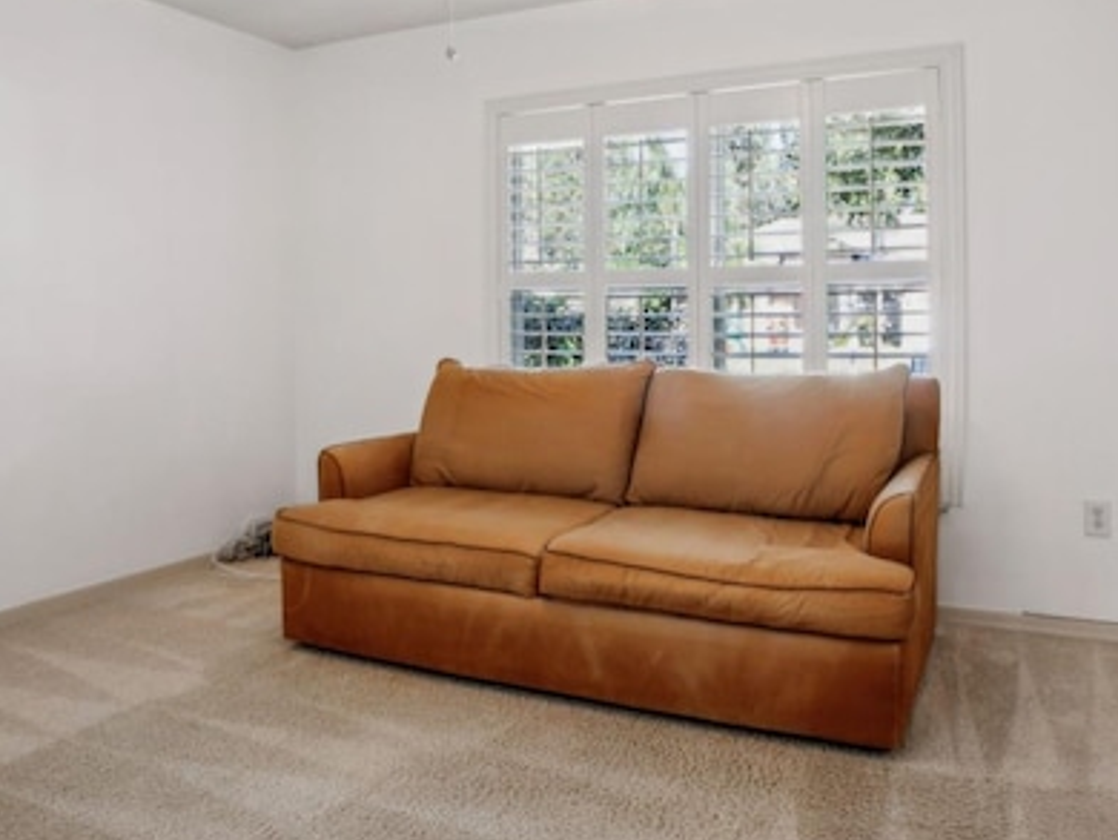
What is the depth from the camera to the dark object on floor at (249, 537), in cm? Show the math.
Opposite edges: (215, 554), (272, 545)
Real size across the view: about 26.9 cm
Apparent size = sqrt((272 - 215)^2 + (554 - 545)^2) = 58 px
Focal length: about 870 px
Distance = focal length * real size / apparent size = 870 * 26.9 / 58 = 403.5 cm
